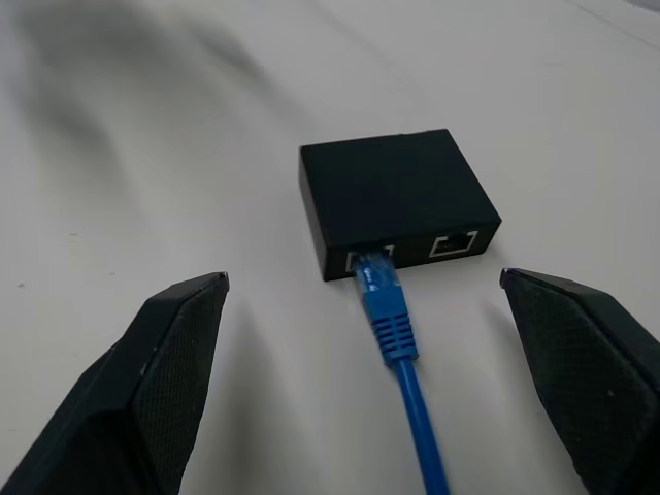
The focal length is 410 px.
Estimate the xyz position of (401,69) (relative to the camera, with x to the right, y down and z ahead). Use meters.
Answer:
(0.039, -0.089, 0.203)

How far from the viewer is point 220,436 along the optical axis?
99 mm

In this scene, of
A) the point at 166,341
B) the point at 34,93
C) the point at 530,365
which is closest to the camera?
the point at 166,341

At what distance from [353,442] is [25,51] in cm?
23.2

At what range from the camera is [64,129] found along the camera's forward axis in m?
0.166

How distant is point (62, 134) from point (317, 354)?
0.455 ft

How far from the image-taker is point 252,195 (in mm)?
148

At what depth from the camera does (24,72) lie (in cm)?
18.7

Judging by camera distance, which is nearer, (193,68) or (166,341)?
(166,341)

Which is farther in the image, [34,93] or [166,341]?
[34,93]

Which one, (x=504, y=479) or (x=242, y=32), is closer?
(x=504, y=479)

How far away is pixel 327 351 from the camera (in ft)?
0.377

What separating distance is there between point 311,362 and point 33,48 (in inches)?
8.25

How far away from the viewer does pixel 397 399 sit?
0.107 meters

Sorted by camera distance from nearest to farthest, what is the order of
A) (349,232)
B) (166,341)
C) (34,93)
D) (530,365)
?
(166,341) → (530,365) → (349,232) → (34,93)

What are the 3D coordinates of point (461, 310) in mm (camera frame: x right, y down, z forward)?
(42, 19, 124)

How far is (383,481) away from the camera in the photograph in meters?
0.096

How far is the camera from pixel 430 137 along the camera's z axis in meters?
0.146

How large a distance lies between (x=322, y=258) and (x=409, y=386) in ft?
0.144

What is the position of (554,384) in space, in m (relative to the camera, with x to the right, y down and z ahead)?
(0.045, 0.027, 0.079)

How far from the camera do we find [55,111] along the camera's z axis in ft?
0.564

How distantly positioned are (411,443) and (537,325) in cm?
4.3

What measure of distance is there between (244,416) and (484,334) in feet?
0.233
